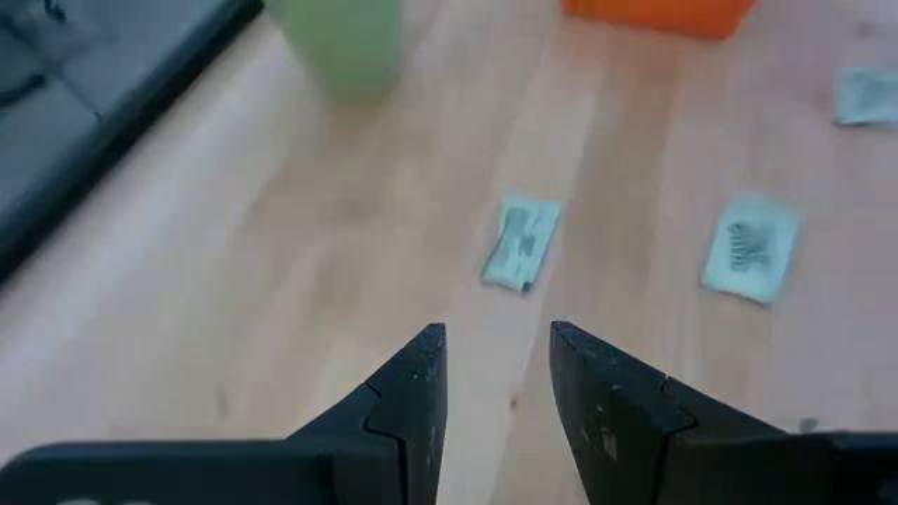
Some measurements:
<question>Quick one: fingertip distance to the green cup? Report lengths in centimetres.</question>
<answer>23.5</answer>
<question>lateral offset of the orange bin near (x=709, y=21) from the end effector's fingertips. Report lengths in centimetres. Count right as positive.</question>
<answer>16.6</answer>
<question>please estimate depth for the orange bin
Report lengths in centimetres.</question>
<answer>31.0</answer>
